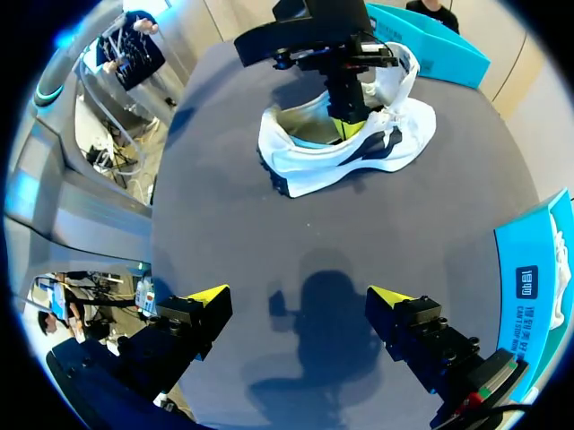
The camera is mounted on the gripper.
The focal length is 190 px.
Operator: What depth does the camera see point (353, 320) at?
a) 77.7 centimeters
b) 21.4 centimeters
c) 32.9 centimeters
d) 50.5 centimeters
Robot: b
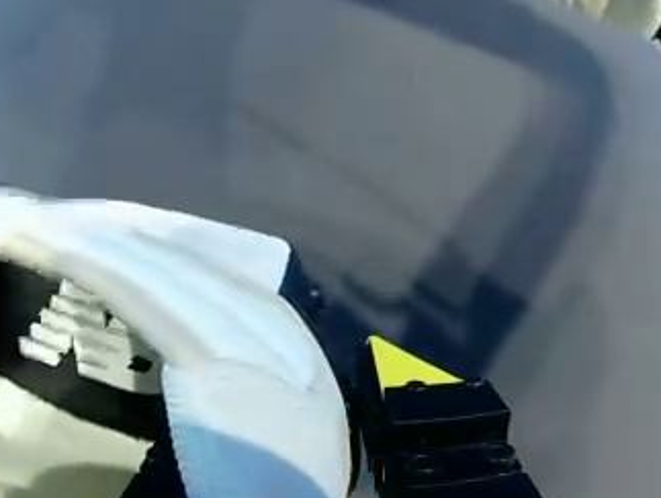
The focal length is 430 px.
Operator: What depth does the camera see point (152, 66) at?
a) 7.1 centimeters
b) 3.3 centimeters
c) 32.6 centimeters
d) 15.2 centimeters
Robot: c
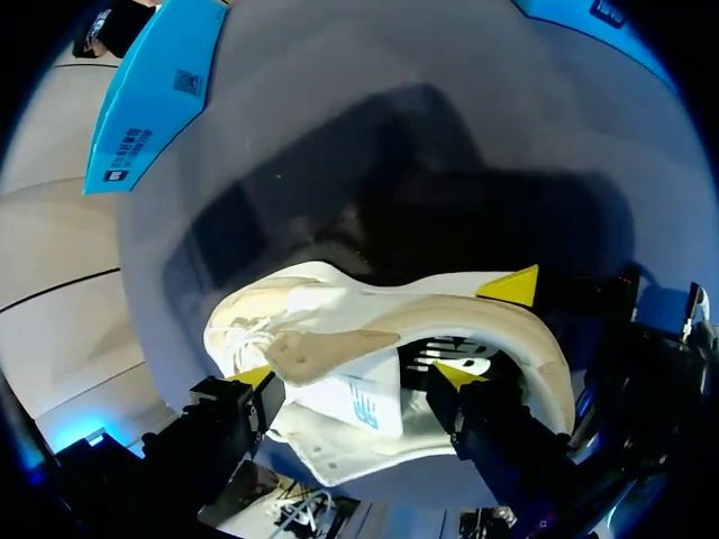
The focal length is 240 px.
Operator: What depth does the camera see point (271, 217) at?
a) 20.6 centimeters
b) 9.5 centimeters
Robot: a
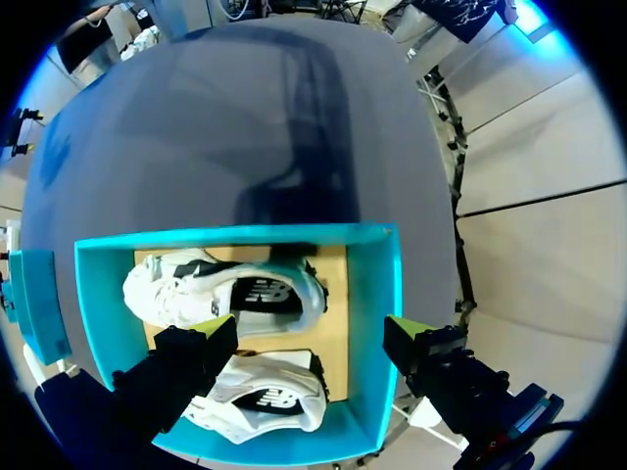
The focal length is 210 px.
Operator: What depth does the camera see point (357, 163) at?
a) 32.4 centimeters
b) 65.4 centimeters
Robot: a
